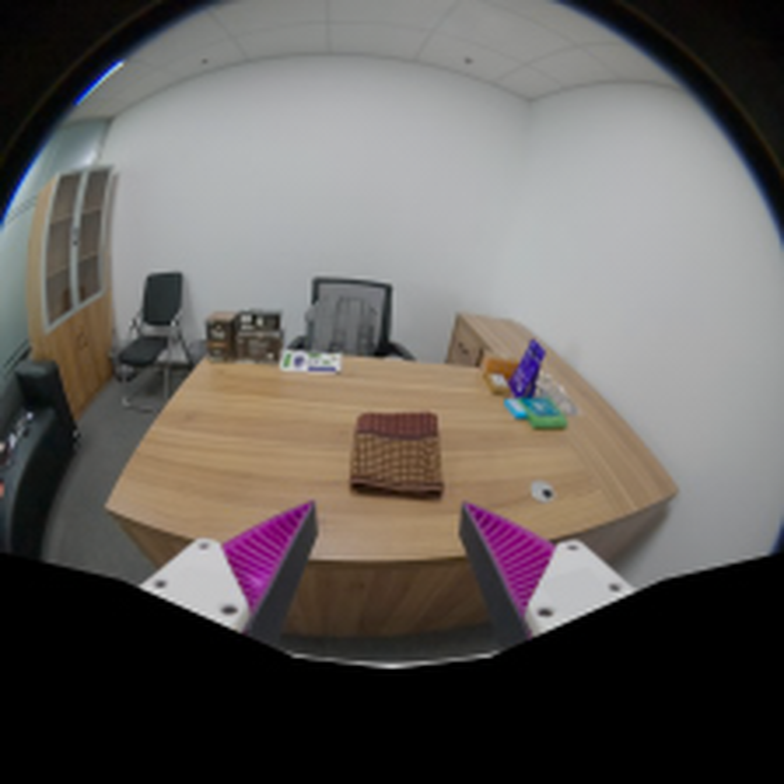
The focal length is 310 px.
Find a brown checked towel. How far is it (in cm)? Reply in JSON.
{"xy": [397, 453], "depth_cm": 62.0}
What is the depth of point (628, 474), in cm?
69.9
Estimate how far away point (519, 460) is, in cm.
70.8
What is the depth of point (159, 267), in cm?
157.7
